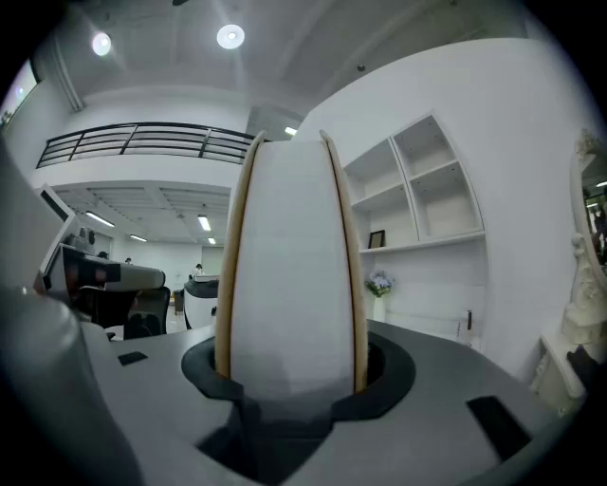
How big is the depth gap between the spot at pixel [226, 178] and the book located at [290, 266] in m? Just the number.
1.839

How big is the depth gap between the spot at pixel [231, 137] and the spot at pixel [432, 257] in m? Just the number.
1.592

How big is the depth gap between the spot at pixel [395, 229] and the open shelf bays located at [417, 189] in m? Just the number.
0.226

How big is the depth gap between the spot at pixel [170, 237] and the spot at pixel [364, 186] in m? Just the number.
3.229

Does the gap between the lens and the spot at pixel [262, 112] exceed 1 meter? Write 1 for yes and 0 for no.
1

